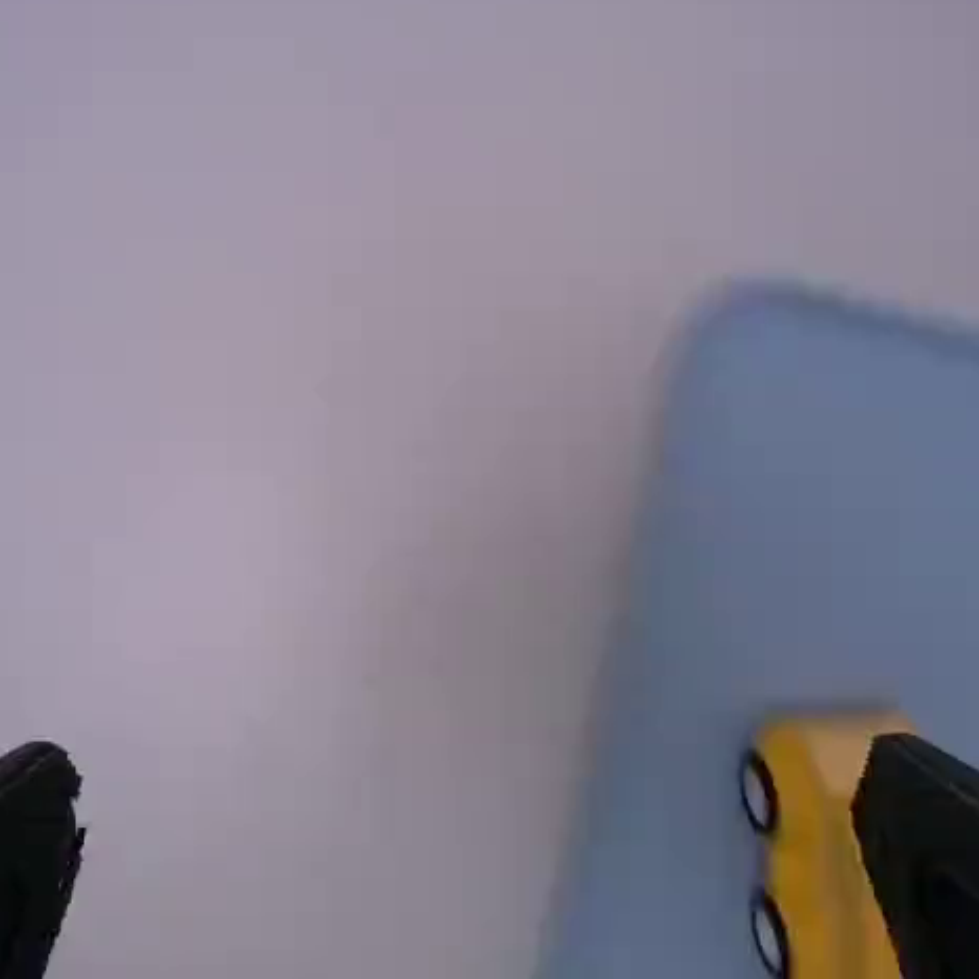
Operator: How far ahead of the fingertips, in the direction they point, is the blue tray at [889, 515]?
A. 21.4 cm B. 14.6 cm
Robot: A
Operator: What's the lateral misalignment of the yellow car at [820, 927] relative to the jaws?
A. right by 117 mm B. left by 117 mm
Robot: A
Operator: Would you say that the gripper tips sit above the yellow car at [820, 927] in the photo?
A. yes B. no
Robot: A
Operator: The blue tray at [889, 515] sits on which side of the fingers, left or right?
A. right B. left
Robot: A
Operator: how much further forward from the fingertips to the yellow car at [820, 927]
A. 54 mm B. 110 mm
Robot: B
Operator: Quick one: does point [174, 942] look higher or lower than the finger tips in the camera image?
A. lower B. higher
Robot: A
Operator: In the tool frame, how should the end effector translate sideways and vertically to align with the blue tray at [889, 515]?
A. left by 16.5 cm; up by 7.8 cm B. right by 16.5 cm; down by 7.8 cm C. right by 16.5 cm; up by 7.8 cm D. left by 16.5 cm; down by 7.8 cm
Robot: B
